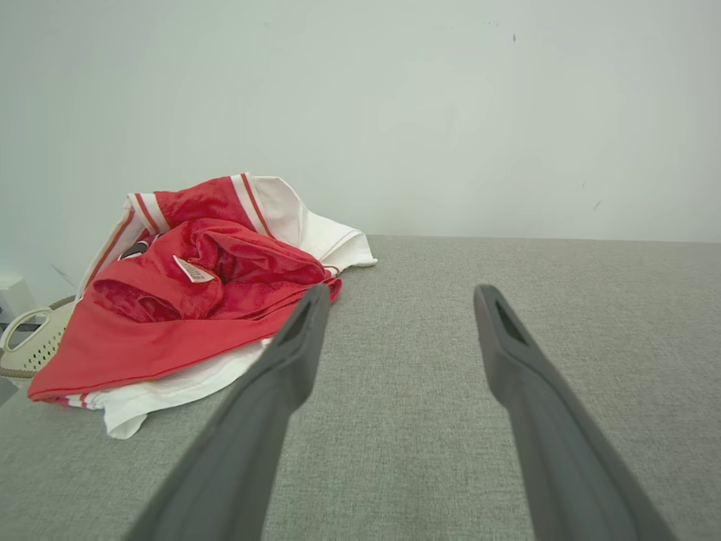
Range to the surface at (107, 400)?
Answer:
Estimated at 23.5 centimeters.
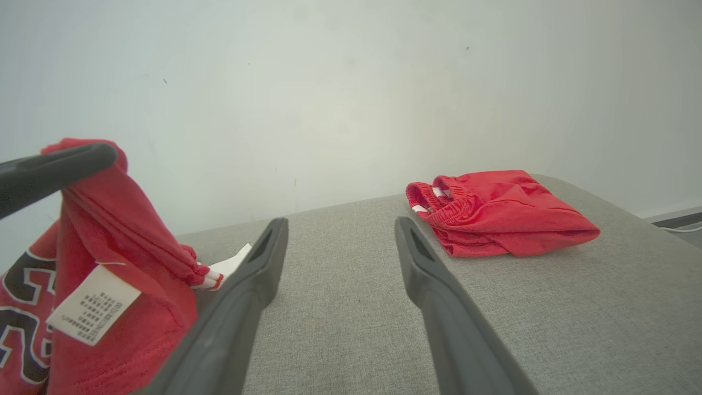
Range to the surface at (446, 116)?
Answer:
Estimated at 52.2 centimeters.
